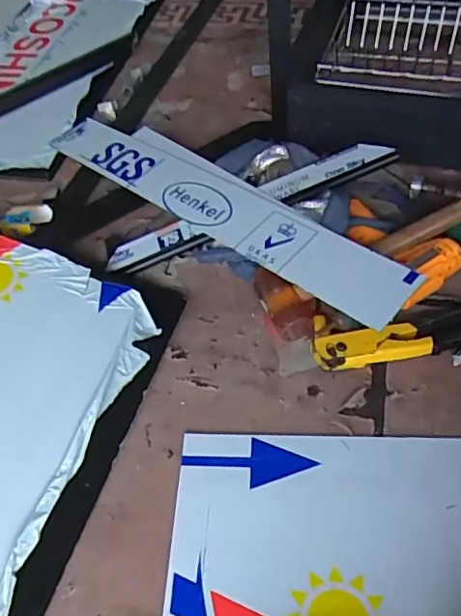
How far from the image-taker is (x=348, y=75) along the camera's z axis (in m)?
0.796

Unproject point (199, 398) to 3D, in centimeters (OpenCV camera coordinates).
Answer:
(-3.7, 10.8, 63.7)

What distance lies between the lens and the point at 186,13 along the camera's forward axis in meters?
1.276

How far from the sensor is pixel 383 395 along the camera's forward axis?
2.006 feet

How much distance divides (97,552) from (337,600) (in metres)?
0.237

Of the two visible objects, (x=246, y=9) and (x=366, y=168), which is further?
(x=246, y=9)

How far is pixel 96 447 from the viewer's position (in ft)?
1.962

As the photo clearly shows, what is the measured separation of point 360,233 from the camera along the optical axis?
706 mm

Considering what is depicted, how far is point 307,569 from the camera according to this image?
1.662 ft

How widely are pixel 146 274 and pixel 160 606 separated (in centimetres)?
41.3

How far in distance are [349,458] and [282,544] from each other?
0.114 metres

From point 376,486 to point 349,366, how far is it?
14.2cm

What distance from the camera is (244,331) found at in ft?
2.255

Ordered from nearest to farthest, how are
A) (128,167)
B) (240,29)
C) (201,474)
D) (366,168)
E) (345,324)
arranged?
1. (201,474)
2. (345,324)
3. (366,168)
4. (128,167)
5. (240,29)

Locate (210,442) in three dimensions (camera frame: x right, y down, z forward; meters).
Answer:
(-0.023, 0.149, 0.597)

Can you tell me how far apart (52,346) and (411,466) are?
436 millimetres

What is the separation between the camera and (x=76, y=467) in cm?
58.2

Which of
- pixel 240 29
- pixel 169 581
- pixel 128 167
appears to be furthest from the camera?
pixel 240 29

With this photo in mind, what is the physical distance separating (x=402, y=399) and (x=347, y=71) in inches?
19.61

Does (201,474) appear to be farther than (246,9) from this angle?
No

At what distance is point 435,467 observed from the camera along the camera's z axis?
55.8 cm

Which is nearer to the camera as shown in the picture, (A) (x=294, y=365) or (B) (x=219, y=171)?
(A) (x=294, y=365)

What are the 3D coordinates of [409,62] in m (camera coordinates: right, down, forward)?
(0.305, -0.419, 0.920)
